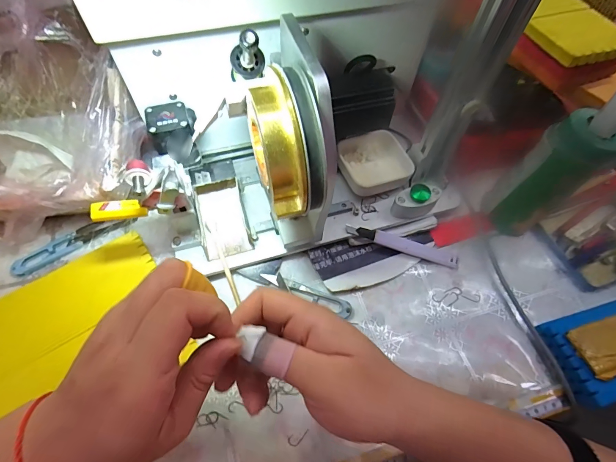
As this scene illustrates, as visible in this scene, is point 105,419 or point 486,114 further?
point 486,114

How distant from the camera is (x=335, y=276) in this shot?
0.37 meters

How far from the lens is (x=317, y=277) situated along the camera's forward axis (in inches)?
14.69

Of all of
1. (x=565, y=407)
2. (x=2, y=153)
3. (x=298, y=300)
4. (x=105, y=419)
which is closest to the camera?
(x=105, y=419)

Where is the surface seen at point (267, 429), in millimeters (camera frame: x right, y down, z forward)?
(-36, 178, 300)

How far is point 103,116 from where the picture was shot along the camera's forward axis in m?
0.35

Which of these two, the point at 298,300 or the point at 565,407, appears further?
the point at 565,407

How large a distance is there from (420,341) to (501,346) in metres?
0.08

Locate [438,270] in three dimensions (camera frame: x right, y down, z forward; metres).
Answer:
(0.152, 0.046, 0.389)

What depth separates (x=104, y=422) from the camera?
14.7cm

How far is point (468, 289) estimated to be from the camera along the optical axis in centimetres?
37.7

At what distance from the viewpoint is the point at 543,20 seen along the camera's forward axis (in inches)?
13.17

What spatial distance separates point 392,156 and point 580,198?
0.26m

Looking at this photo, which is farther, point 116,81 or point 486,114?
point 486,114

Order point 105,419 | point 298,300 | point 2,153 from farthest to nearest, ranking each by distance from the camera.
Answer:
1. point 2,153
2. point 298,300
3. point 105,419

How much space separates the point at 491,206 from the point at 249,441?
0.36 meters

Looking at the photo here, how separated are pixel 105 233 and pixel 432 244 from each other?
0.39 meters

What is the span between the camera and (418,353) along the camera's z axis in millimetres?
341

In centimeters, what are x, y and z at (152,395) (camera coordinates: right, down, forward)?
(-6.9, 7.2, 14.8)

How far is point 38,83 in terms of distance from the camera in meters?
0.38

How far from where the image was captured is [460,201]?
0.42 meters

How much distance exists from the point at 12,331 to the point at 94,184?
0.544ft

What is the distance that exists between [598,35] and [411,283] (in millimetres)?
302
